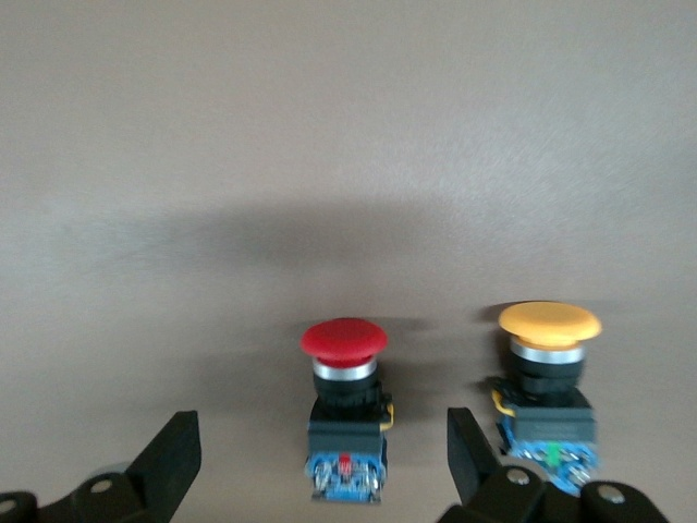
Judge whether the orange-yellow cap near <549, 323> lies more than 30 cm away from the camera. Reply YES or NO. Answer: NO
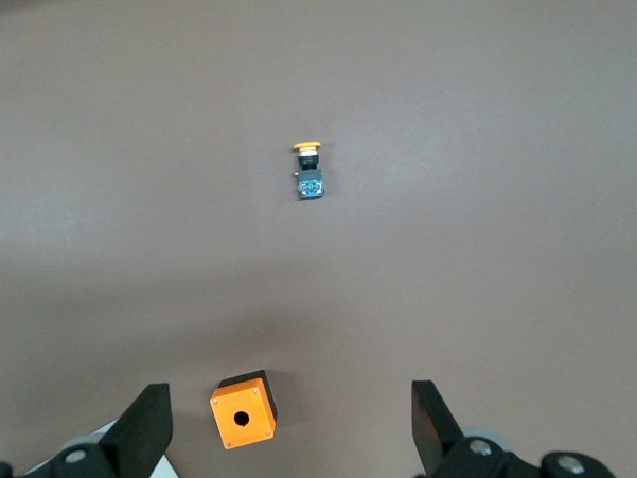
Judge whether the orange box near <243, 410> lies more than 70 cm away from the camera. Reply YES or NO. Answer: NO
